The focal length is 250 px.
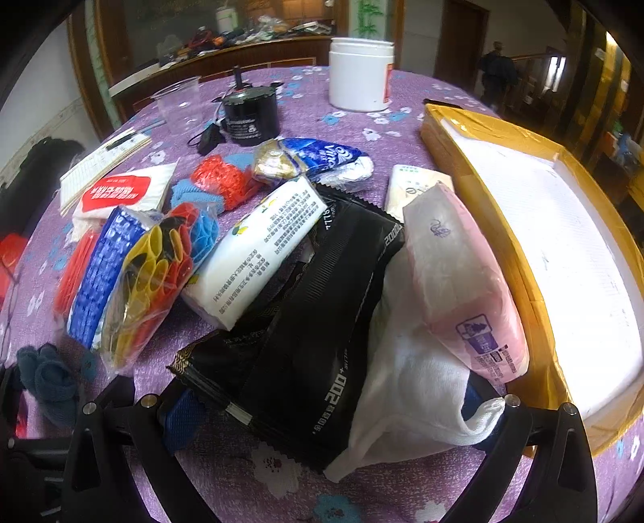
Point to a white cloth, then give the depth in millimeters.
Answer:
(410, 386), 66 millimeters

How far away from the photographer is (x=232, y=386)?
75 mm

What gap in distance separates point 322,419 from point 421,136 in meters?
0.28

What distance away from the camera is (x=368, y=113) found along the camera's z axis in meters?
0.27

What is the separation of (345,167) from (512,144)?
245 millimetres

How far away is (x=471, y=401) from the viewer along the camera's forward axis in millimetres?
64

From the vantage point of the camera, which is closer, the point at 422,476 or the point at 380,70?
the point at 422,476

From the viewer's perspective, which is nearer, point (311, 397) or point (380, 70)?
point (311, 397)

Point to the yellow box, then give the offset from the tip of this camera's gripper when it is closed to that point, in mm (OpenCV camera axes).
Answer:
(523, 289), offset (93, -30, -37)

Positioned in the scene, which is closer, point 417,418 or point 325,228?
point 417,418

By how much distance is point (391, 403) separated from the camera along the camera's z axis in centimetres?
6.7

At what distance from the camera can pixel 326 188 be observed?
0.413 feet

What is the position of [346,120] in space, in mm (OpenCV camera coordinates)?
(22, -186, 251)

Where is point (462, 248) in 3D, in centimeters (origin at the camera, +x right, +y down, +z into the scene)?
(3.8, -0.8, 6.3)

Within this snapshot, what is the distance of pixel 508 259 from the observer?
0.10 meters

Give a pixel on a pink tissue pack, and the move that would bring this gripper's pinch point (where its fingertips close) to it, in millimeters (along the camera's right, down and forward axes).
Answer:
(459, 277), offset (34, -36, -69)

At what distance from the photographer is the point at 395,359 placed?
0.237 ft

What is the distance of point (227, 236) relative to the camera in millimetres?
89

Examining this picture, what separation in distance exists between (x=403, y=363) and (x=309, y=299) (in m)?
0.04

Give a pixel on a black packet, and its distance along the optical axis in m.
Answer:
(297, 322), 0.082 m

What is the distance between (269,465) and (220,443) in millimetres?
25
